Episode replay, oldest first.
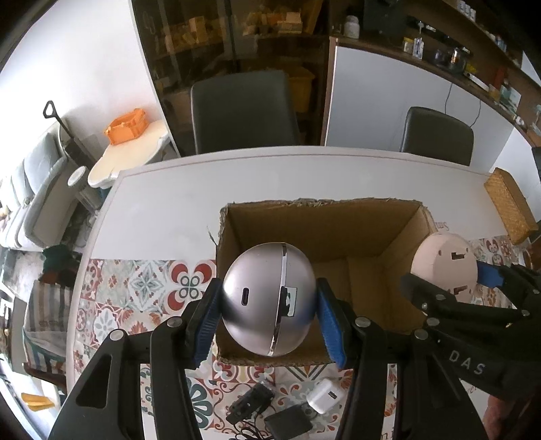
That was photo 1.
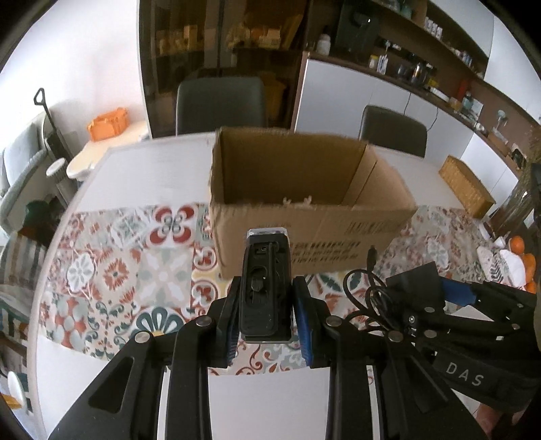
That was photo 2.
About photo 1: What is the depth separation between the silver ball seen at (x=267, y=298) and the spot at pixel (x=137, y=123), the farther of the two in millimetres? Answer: 952 mm
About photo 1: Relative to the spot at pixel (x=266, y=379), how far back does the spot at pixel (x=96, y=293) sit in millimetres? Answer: 71 mm
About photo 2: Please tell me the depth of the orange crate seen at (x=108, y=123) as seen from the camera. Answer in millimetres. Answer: 947 mm
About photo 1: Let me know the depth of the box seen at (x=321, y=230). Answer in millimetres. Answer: 236 mm
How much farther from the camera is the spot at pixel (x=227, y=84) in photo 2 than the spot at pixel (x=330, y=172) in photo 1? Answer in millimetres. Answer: 264 mm
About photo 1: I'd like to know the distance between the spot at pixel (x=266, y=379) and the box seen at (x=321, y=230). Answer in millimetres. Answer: 220 mm
